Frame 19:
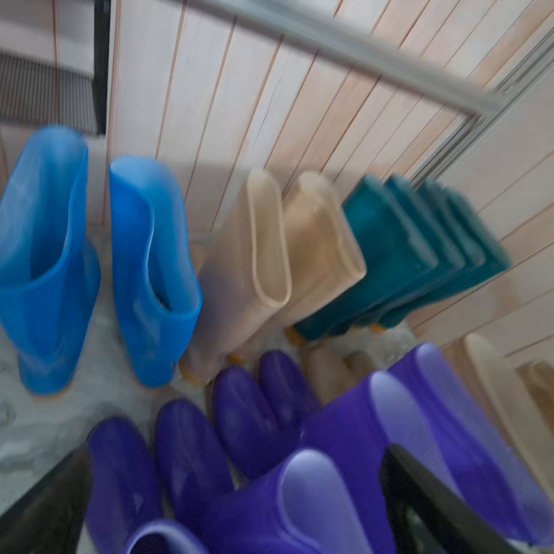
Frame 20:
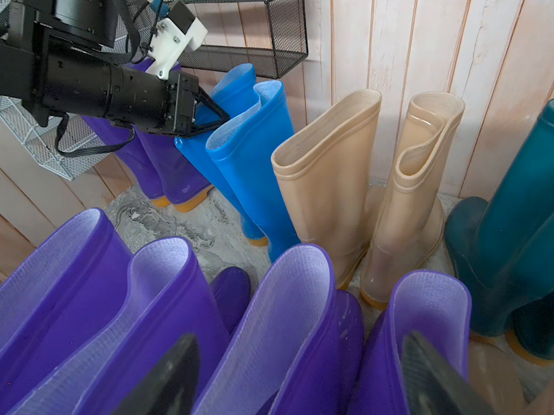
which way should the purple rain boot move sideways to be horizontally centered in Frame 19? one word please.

Right.

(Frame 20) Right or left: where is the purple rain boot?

Right.

